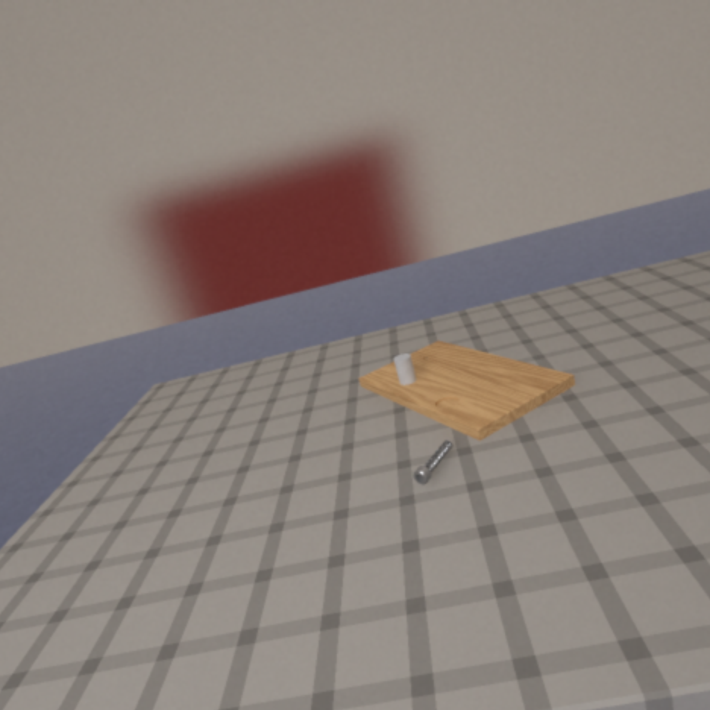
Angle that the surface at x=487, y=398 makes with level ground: 0 deg
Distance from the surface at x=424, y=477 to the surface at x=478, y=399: 4.6 in
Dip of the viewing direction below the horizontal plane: 19 deg
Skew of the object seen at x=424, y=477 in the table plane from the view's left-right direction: 54 deg
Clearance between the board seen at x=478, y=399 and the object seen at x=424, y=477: 0.9 in
